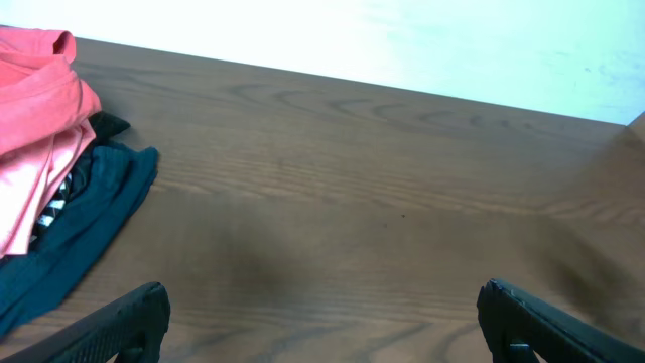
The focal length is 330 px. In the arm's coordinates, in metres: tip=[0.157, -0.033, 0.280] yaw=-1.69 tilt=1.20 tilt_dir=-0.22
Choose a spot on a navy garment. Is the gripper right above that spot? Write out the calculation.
Navy garment: at (41, 275)
Going straight down, the gripper lands: below the image
Offset right in the image ≈ -0.219 m
Offset up in the image ≈ 0.105 m
Image right, in the arm's axes = (cos(yaw), sin(yaw)) = (cos(-1.69), sin(-1.69)) = (-0.119, -0.993)
Image up, in the arm's axes = (-sin(yaw), cos(yaw)) = (0.993, -0.119)
Move = offset right × image right + offset up × image up = -0.219 × (-0.119, -0.993) + 0.105 × (0.993, -0.119) = (0.130, 0.205) m
New position = tip + move = (0.157, -0.033) + (0.130, 0.205) = (0.287, 0.172) m
Length of the move = √(0.130² + 0.205²) = 0.243 m
Lined up (within 0.02 m)? 0.243 ≥ 0.02, so no
